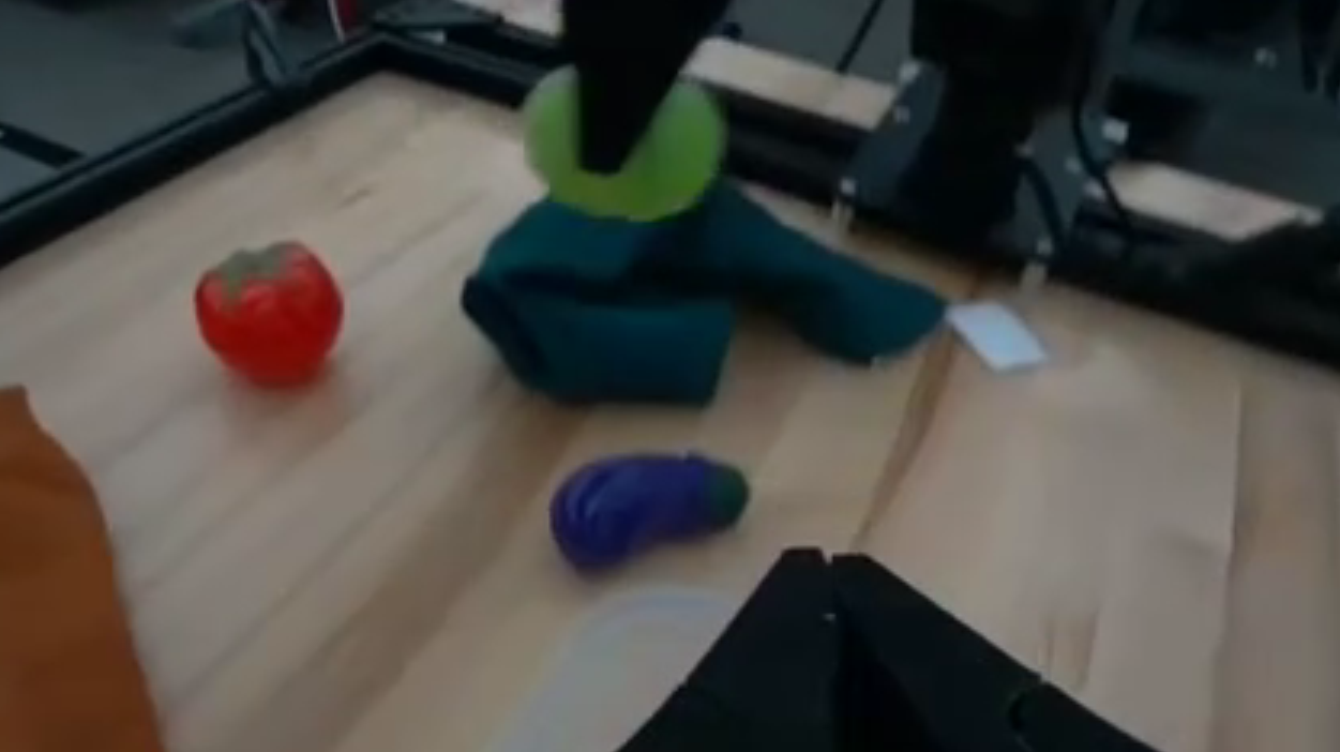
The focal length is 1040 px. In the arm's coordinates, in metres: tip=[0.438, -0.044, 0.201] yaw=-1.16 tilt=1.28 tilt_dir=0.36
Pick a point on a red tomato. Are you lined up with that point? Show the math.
Red tomato: pixel (271, 313)
Spot straight below the gripper: below the picture
Error right in the picture ~ -0.165 m
Error up in the picture ~ 0.266 m
Picture right, in the arm's axes = (cos(yaw), sin(yaw)) = (cos(-1.16), sin(-1.16)) = (0.399, -0.917)
Picture up, in the arm's axes = (-sin(yaw), cos(yaw)) = (0.917, 0.399)
Move = error right * picture right + error up * picture up = -0.165 * (0.399, -0.917) + 0.266 * (0.917, 0.399) = (0.178, 0.257) m
Target = tip + move = (0.438, -0.044) + (0.178, 0.257) = (0.616, 0.213) m
Distance to move = sqrt(0.178**2 + 0.257**2) = 0.313 m
Lined up (within 0.02 m)? 0.313 >= 0.02, so no
